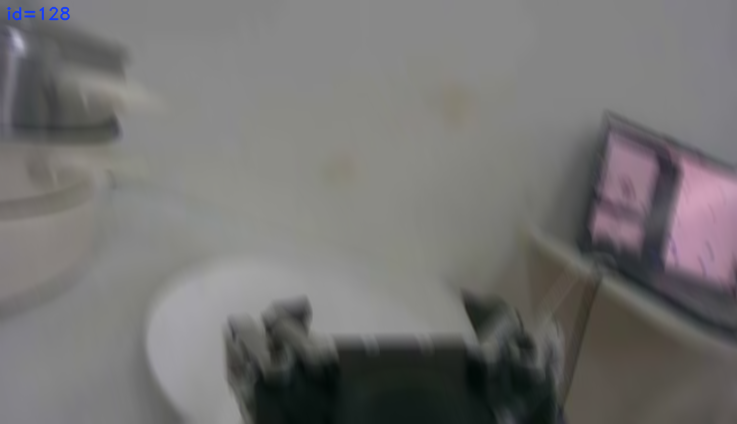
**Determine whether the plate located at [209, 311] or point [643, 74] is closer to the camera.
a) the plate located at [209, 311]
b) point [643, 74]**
a)

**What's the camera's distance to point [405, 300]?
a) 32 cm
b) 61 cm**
b)

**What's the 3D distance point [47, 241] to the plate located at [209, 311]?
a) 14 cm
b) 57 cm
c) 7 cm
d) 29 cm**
a)

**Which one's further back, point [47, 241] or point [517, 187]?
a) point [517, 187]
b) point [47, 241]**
a)

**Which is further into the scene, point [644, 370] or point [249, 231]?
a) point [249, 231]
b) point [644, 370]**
b)

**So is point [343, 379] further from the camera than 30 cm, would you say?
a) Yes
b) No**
b)

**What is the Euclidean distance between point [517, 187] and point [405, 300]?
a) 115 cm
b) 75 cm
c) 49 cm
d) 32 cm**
d)

